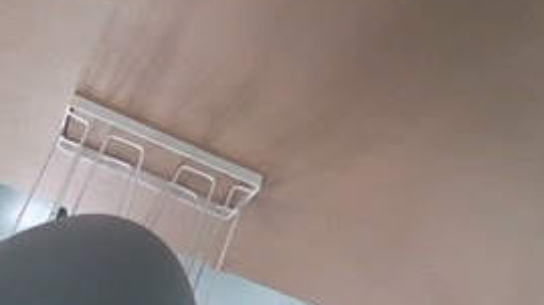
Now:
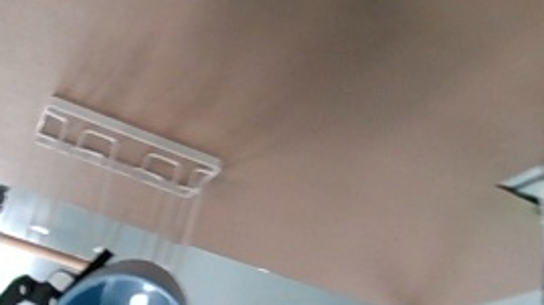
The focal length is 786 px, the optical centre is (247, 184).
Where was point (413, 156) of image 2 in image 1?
[490, 181]
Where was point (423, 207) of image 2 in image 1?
[500, 244]
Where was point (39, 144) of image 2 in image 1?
[61, 149]
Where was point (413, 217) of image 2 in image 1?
[487, 255]
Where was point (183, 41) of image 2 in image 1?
[214, 28]
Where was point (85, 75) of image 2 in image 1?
[107, 69]
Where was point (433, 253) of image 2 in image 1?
[509, 299]
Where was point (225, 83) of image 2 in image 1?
[265, 83]
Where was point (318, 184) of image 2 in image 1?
[375, 211]
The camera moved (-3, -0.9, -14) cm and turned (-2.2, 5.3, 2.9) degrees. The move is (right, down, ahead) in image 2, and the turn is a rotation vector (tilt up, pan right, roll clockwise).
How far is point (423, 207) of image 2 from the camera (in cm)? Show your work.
In image 1: (500, 244)
Lens distortion: small
Without the rotation = (500, 244) rotated by (2.2, -5.3, -2.9) degrees = (423, 202)
Parallax in y = 202 − 207 = -5 px, too small to triangulate
Depth ≈ 101.8 cm
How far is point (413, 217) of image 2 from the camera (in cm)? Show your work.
In image 1: (487, 255)
Lens distortion: small
Without the rotation = (487, 255) rotated by (2.2, -5.3, -2.9) degrees = (411, 213)
Parallax in y = 213 − 217 = -4 px, too small to triangulate
Depth ≈ 105.3 cm
